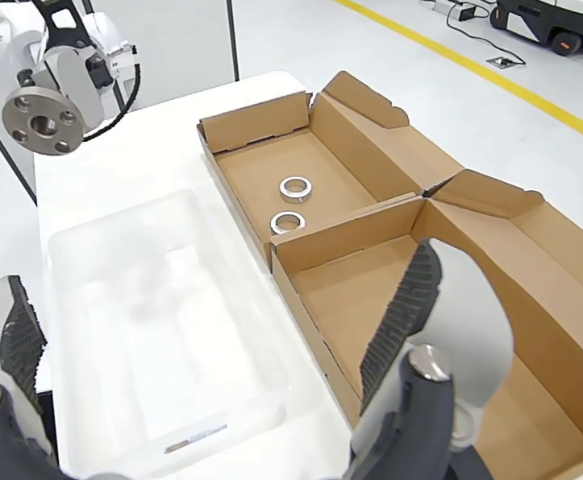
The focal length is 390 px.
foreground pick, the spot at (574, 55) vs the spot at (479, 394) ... The spot at (479, 394)
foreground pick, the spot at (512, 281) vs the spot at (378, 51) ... The spot at (512, 281)
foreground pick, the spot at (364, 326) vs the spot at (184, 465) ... The spot at (184, 465)
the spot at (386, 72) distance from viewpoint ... 229 centimeters
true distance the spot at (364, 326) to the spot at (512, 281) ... 16 centimeters
